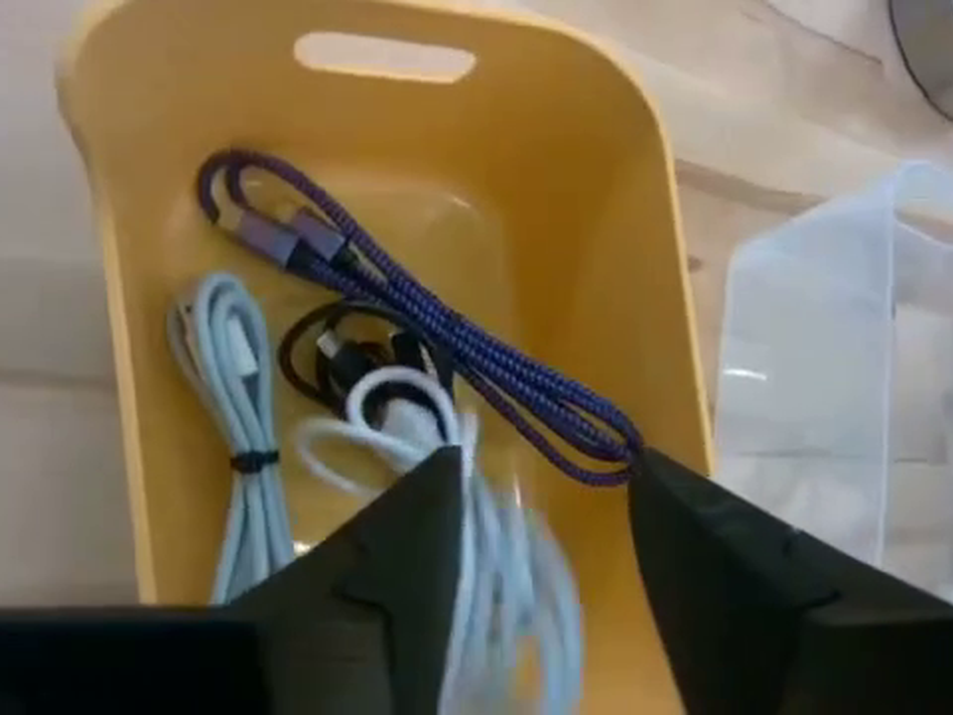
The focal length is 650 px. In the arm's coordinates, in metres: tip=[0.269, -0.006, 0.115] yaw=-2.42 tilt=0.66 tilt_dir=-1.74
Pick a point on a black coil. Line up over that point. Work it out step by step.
Black coil: at (356, 358)
Spot straight below the gripper: (364, 443)
Offset right in the picture ≈ 0.000 m
Offset up in the picture ≈ 0.025 m
Picture right, in the arm's axes = (cos(yaw), sin(yaw)) = (cos(-2.42), sin(-2.42)) = (-0.751, -0.661)
Picture up, in the arm's axes = (-sin(yaw), cos(yaw)) = (0.661, -0.751)
Move = offset right × picture right + offset up × picture up = 0.000 × (-0.751, -0.661) + 0.025 × (0.661, -0.751) = (0.017, -0.019) m
Goal = tip + move = (0.269, -0.006) + (0.017, -0.019) = (0.286, -0.025) m
Distance to move = √(0.017² + (-0.019)²) = 0.025 m
Lined up before moving (within 0.02 m)? 0.025 ≥ 0.02, so no
